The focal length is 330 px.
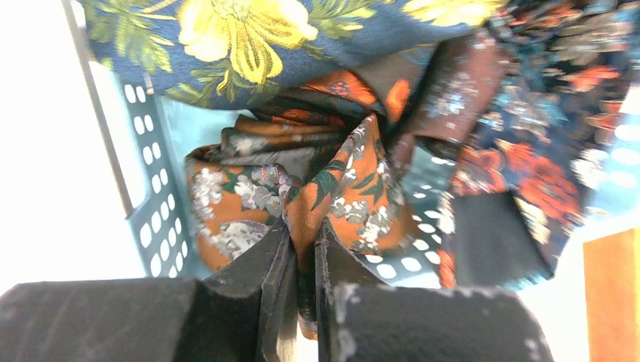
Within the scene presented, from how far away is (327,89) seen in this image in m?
0.145

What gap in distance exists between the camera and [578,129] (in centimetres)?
18.2

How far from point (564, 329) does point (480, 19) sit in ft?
1.203

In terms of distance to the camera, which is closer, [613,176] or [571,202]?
[571,202]

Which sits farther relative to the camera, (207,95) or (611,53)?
(611,53)

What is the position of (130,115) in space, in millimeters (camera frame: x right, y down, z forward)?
(-83, -31, 143)

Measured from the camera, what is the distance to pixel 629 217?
194 mm

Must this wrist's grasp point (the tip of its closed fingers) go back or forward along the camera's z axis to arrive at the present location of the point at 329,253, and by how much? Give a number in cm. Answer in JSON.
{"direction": "back", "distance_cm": 5.4}

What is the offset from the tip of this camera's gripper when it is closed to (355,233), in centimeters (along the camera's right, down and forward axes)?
(2.3, 0.6, 0.5)

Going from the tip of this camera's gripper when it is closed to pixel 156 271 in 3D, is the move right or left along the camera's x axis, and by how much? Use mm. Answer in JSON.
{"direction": "left", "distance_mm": 65}

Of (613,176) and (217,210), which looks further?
(613,176)

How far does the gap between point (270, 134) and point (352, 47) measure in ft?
0.262

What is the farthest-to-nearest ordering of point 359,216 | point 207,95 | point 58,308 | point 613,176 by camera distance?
point 613,176 → point 359,216 → point 207,95 → point 58,308

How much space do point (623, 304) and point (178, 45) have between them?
0.405 m

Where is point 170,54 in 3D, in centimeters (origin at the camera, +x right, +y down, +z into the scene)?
(-4.9, -4.4, 10.8)

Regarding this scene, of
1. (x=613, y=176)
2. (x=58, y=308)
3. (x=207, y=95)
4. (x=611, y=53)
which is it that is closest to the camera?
(x=58, y=308)

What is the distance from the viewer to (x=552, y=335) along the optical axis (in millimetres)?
334

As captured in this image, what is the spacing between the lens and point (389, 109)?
157mm

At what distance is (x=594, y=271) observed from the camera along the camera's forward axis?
0.310 metres

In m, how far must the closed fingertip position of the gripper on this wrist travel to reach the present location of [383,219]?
0.039

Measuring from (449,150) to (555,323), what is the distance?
0.286 m

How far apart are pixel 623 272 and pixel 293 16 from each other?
0.354 meters

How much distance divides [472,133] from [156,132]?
16.7 cm

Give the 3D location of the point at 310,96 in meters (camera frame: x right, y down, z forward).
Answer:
(-0.003, -0.041, 0.150)

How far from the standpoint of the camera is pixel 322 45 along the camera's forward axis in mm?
104

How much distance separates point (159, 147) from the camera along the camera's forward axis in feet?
0.573

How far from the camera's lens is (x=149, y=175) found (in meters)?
0.151
